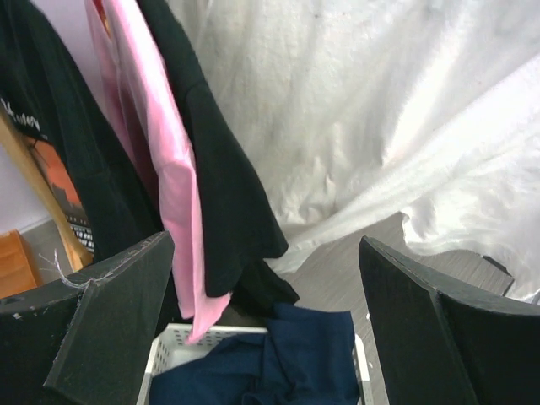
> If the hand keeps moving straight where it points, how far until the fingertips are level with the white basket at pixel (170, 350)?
The white basket at pixel (170, 350): 2.5 inches.
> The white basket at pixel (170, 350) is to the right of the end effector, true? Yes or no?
no
